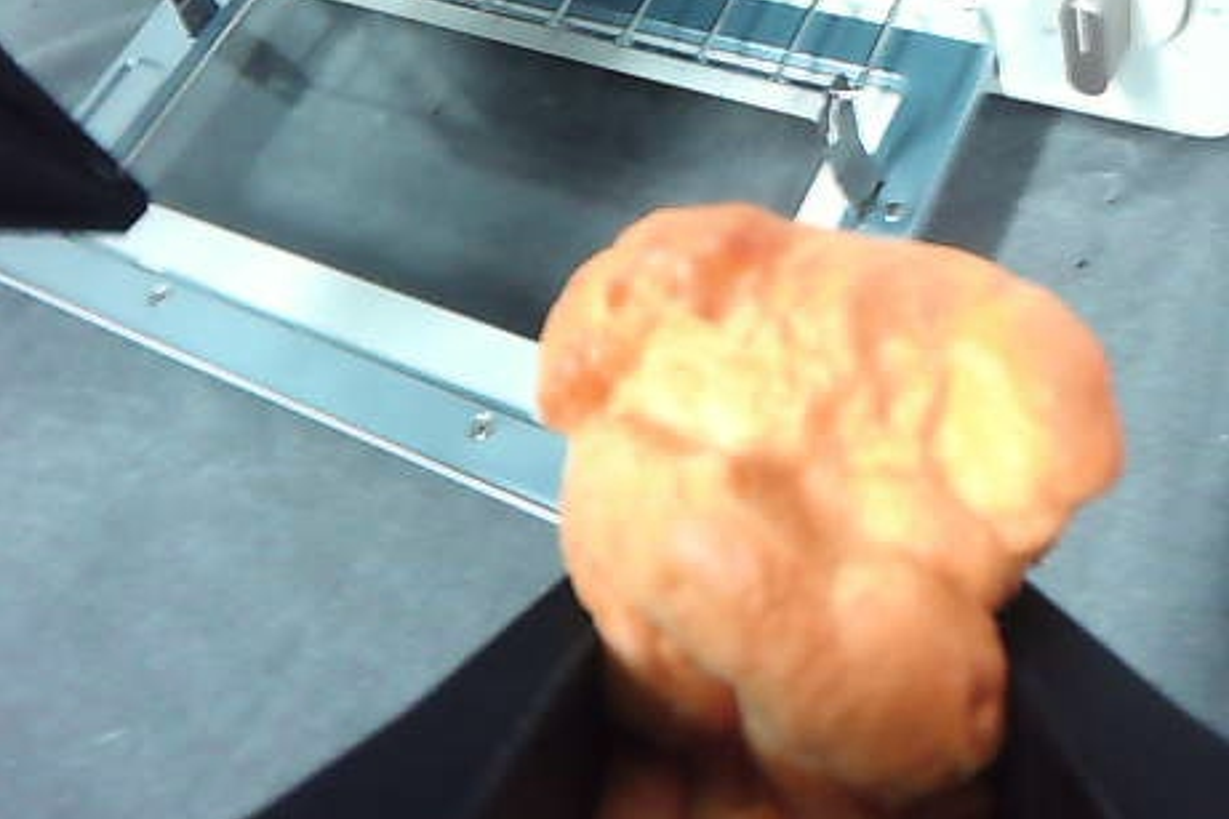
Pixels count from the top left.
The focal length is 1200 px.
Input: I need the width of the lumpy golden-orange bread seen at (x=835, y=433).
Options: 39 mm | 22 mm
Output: 39 mm
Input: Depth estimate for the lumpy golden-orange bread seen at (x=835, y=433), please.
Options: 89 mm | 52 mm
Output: 89 mm
